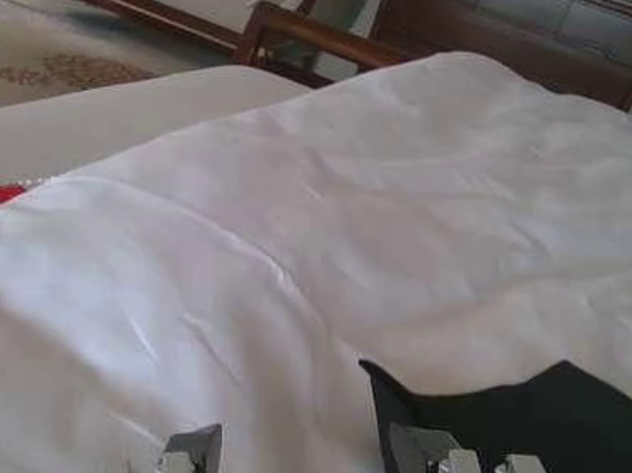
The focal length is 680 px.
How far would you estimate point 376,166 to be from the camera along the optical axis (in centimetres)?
55.2

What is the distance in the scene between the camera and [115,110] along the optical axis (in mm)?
1090

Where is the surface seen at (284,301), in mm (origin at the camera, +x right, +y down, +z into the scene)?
(-15, 30, 310)

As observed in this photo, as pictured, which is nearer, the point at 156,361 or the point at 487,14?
the point at 156,361

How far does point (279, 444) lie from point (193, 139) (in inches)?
9.22

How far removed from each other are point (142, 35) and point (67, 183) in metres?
3.473

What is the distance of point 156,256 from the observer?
0.290m

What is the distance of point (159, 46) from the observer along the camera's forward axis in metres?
3.450

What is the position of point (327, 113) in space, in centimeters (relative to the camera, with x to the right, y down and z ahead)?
(0.9, -11.6, 65.5)

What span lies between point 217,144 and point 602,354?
0.853 ft

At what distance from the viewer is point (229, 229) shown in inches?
12.92

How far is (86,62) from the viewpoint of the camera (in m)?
2.824

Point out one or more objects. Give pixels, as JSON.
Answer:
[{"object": "black sleeve", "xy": [612, 472]}]

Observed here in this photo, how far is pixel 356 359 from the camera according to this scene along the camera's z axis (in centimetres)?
31.7

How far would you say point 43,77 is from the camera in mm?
2506

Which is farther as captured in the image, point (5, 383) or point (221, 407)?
point (221, 407)

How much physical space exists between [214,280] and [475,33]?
2.935 meters
